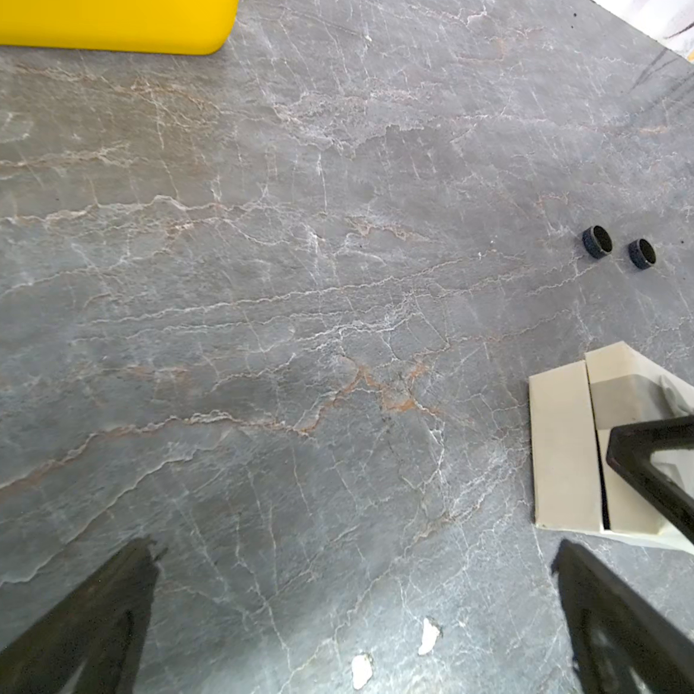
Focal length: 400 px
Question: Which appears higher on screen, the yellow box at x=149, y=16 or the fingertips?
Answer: the yellow box at x=149, y=16

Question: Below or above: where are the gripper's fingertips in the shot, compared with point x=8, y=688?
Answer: above

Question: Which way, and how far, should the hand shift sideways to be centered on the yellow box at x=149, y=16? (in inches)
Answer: left 3.2 in

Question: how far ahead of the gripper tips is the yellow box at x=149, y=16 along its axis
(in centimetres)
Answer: 12.9 cm

